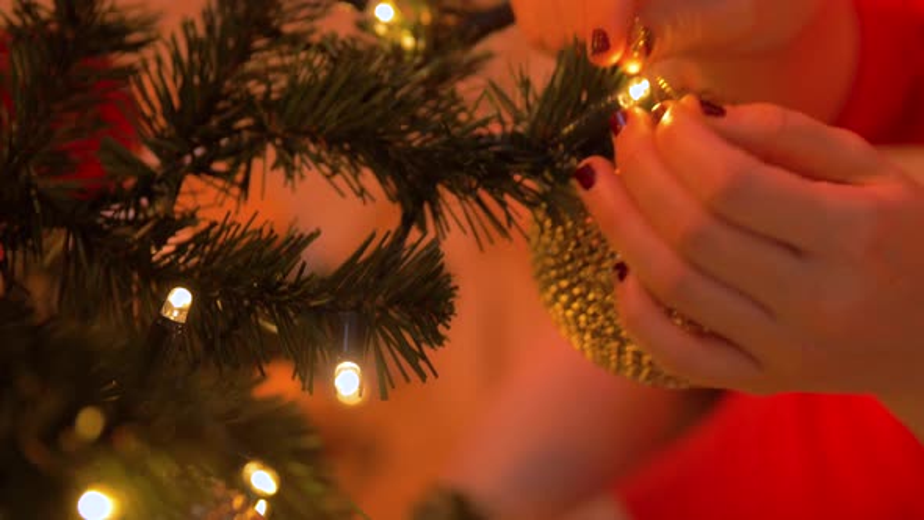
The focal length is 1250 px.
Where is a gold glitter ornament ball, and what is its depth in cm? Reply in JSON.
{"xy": [586, 293], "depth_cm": 38.8}
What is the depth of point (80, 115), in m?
0.413
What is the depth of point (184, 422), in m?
0.317
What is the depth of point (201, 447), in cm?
32.0
